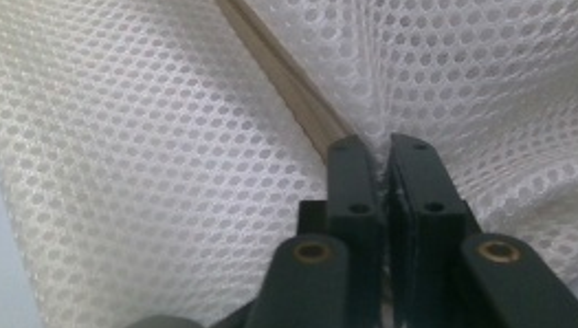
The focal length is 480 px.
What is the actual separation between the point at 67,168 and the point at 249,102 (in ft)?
0.134

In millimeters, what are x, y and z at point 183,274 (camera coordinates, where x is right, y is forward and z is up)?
(-20, 94, -21)

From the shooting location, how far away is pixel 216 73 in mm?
120

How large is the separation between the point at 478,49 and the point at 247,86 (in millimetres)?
54

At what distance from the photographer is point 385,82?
0.318 feet

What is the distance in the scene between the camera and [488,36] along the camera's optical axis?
9.3 cm

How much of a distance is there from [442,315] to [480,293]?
1.7 centimetres

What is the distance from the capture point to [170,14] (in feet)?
0.437

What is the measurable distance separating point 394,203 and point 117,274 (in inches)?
2.09

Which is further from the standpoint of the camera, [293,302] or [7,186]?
[7,186]

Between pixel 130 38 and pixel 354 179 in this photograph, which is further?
pixel 130 38

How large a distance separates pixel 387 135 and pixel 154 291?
0.179 ft

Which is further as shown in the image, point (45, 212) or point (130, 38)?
point (130, 38)

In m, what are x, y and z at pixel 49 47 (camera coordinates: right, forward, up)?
(-0.059, 0.124, 0.029)

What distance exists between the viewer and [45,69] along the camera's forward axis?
0.119 metres

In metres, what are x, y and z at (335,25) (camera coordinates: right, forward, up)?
(0.009, 0.090, 0.027)

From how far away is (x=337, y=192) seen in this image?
0.263 ft

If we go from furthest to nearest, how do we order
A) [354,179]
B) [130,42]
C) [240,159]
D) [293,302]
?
[130,42] → [240,159] → [354,179] → [293,302]

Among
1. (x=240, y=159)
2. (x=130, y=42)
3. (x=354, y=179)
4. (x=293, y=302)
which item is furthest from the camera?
(x=130, y=42)

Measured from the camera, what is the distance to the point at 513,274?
62 mm

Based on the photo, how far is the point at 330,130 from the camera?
0.103 metres

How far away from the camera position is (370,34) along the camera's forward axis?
94mm
